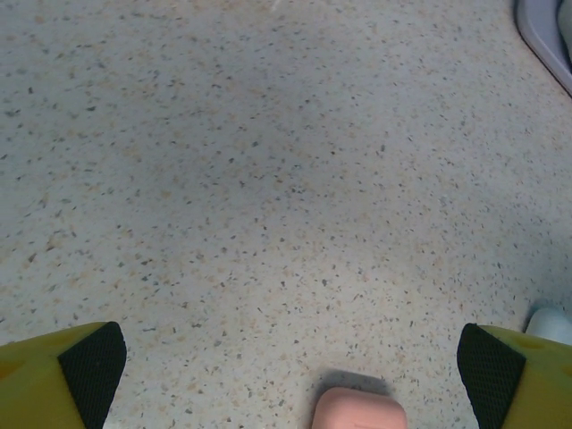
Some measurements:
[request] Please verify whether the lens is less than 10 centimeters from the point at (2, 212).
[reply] nope
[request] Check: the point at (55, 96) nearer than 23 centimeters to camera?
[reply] yep
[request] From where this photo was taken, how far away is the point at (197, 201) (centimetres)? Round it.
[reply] roughly 20 centimeters
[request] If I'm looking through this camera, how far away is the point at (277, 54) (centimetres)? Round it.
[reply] roughly 23 centimeters
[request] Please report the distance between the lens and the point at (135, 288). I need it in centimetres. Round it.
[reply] roughly 18 centimeters
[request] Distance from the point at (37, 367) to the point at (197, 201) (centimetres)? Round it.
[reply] roughly 14 centimeters
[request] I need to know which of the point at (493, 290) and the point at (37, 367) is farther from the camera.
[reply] the point at (493, 290)
